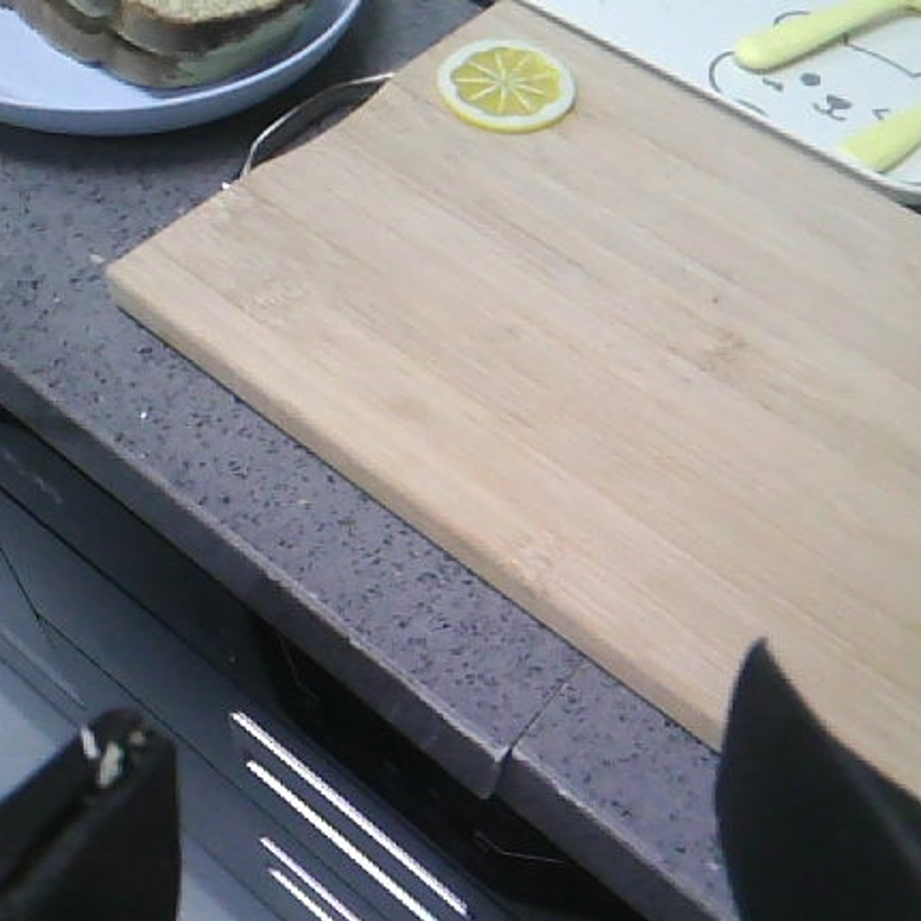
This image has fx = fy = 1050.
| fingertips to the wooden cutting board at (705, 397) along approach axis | 25.1 cm |
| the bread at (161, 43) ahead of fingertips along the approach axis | 35.4 cm |
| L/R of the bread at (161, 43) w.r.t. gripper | Left |
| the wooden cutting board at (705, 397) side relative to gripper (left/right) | Right |
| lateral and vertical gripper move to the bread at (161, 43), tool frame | Left: 10.7 cm, up: 8.8 cm |
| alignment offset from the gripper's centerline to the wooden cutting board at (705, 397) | Right: 9.3 cm, down: 2.6 cm |
